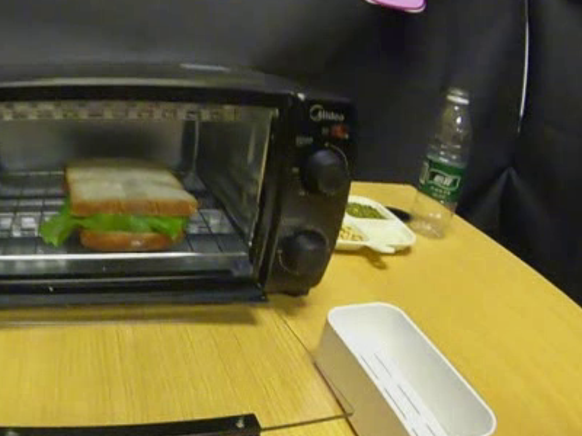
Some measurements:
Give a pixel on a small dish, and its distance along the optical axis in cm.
(373, 227), 52.5 centimeters
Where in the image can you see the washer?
not visible
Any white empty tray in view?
yes
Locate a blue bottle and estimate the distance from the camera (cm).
not in frame
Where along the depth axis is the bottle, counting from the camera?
53.8 centimeters
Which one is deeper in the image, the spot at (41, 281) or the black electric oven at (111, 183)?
the black electric oven at (111, 183)
